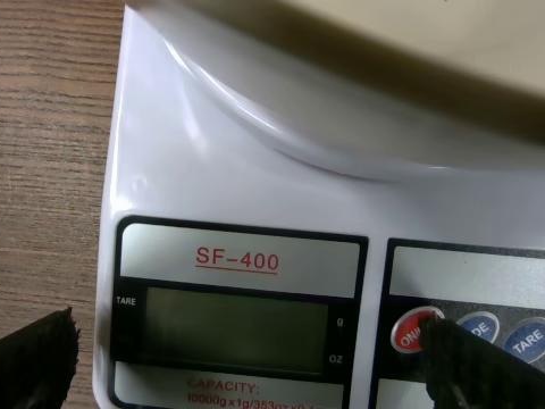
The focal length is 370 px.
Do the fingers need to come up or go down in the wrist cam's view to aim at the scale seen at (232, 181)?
up

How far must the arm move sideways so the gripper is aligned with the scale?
left by 6 millimetres

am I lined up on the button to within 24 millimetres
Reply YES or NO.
NO

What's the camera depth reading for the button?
roughly 99 millimetres

